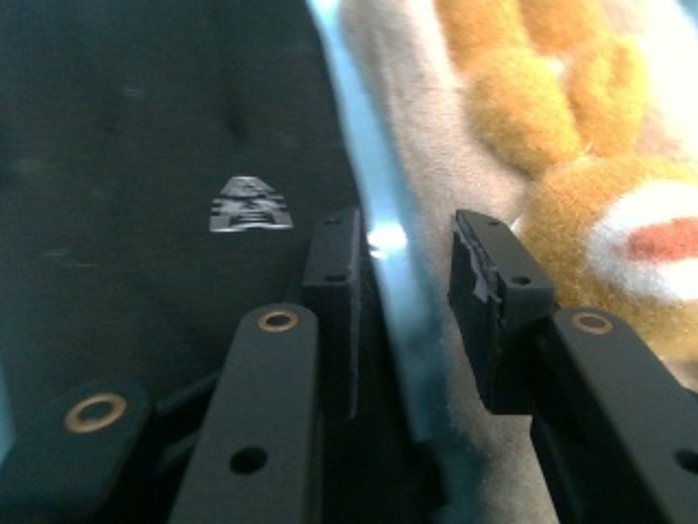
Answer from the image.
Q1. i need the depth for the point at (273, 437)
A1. 52 mm

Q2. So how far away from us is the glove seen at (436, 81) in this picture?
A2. no glove in view

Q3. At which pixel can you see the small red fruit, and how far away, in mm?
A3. not in view

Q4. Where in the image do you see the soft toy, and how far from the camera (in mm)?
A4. (668, 234), 70 mm

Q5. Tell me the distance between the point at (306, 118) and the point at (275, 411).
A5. 80 mm

